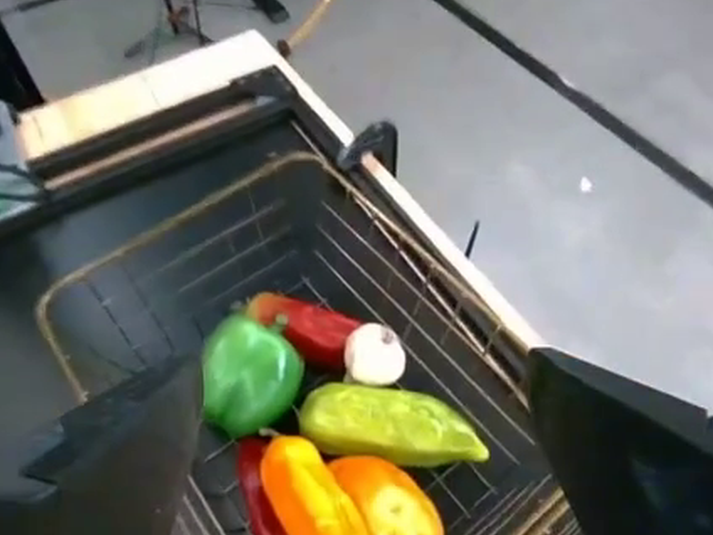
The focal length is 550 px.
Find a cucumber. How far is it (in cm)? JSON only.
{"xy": [396, 424], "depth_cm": 36.7}
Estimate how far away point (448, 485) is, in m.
0.389
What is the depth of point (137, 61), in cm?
213.2
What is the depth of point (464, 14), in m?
2.227
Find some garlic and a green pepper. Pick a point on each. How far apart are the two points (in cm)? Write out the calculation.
Garlic: at (374, 354), depth ≈ 39.1 cm
Green pepper: at (251, 376), depth ≈ 37.3 cm
Offset across the image ≈ 8.6 cm
Depth offset = 39.1 − 37.3 = 1.8 cm
Straight-line distance = √(offset across the image² + depth offset²) = √(8.6² + 1.8²) = 8.8 cm
